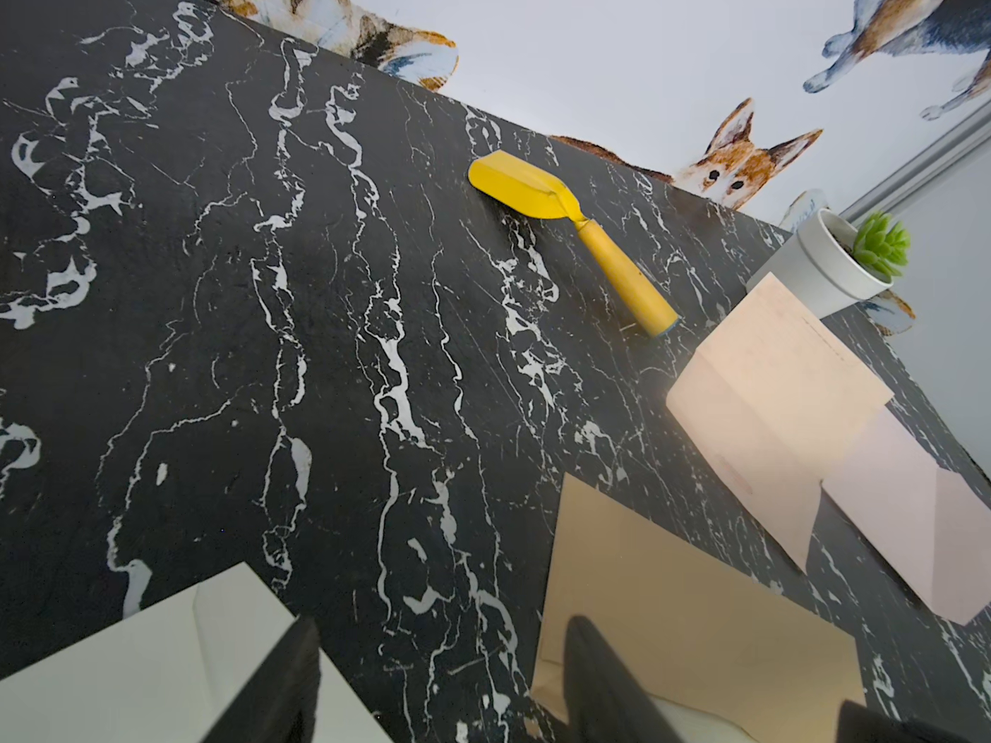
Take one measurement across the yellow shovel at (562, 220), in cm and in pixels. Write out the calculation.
True span ≈ 19.4 cm
Edge pixels: (485, 156), (678, 318)
Apparent span = √((678 - 485)² + (318 - 156)²) = 252 px
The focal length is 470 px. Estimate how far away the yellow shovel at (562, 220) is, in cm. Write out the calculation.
Depth = focal length × true span / apparent span = 470 × 19.4 / 252 = 36.2 cm
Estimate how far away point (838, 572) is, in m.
0.337
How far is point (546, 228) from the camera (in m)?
0.397
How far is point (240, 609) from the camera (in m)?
0.168
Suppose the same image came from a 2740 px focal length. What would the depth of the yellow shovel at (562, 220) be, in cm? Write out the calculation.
Depth = focal length × true span / apparent span = 2740 × 19.4 / 252 = 210.9 cm
